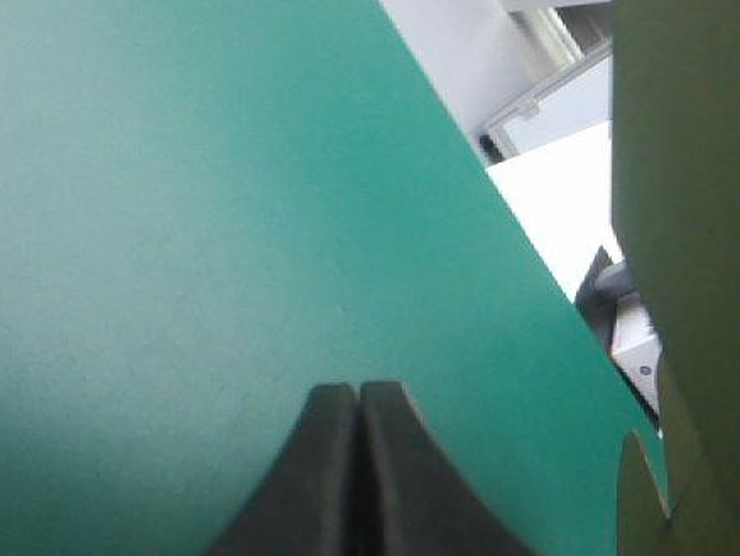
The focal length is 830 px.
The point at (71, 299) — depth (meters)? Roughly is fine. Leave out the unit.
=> 0.35
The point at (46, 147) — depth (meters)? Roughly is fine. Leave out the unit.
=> 0.37
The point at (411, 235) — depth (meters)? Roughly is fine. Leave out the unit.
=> 0.57
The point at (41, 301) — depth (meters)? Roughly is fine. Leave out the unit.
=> 0.34
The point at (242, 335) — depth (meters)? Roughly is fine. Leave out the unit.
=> 0.42
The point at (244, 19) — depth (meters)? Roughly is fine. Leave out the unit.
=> 0.53
